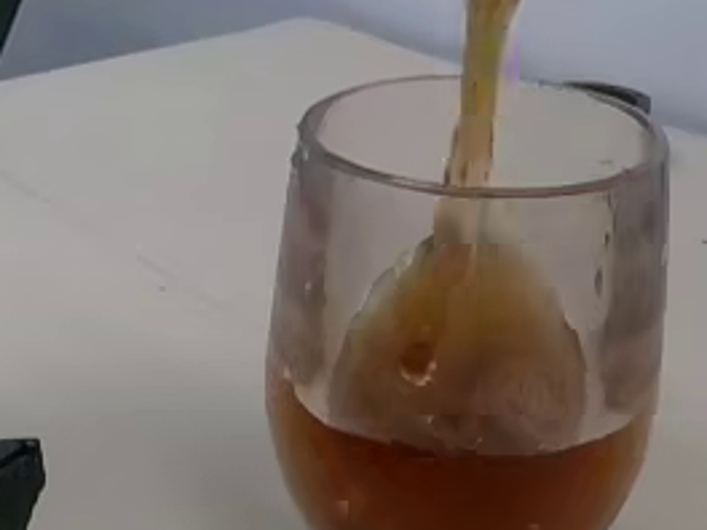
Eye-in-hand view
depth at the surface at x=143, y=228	56.2 cm
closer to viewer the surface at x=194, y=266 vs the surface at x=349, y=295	The surface at x=349, y=295
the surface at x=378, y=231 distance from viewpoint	17.4 cm
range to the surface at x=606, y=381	18.5 cm
